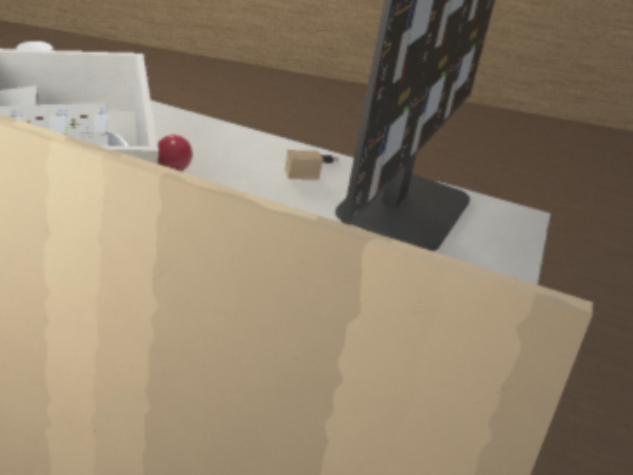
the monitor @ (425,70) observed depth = 1.1 metres
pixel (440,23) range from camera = 1.1 metres
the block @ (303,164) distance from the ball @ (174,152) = 0.2 metres
